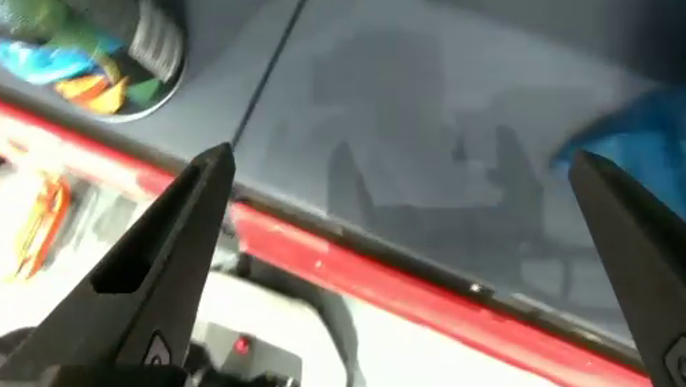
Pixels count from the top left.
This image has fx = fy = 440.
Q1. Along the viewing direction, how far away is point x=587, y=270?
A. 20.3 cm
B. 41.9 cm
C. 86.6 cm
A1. A. 20.3 cm

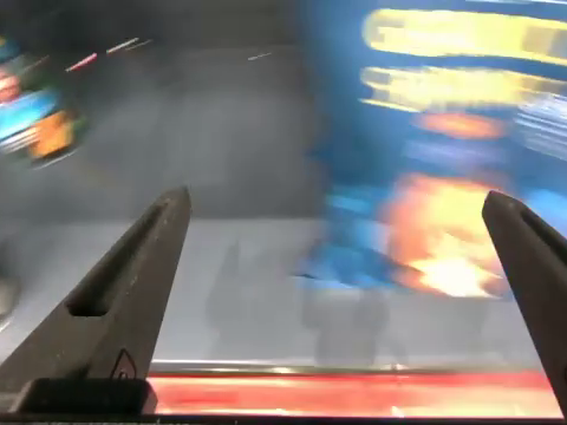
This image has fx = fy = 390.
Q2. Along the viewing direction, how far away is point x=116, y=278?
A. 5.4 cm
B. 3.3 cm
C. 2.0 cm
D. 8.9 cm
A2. D. 8.9 cm

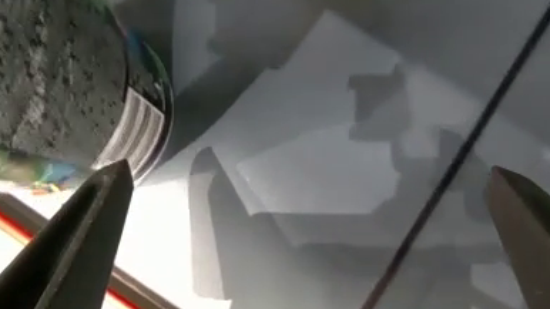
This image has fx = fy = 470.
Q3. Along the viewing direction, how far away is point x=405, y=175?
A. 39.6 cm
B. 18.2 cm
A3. B. 18.2 cm

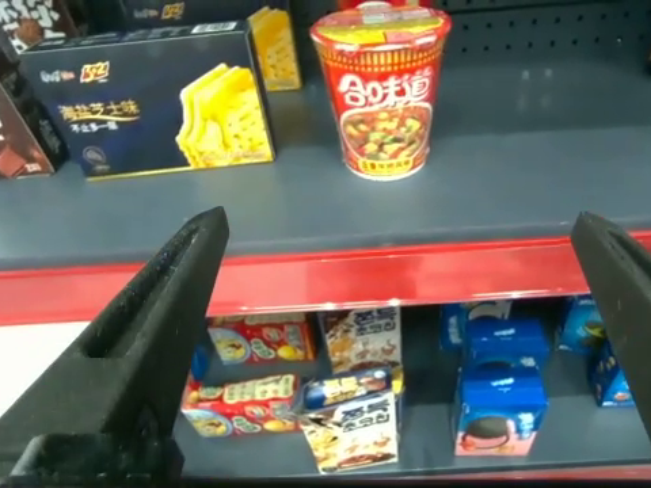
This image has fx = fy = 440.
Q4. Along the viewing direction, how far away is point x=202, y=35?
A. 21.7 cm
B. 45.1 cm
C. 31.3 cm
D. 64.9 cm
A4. C. 31.3 cm

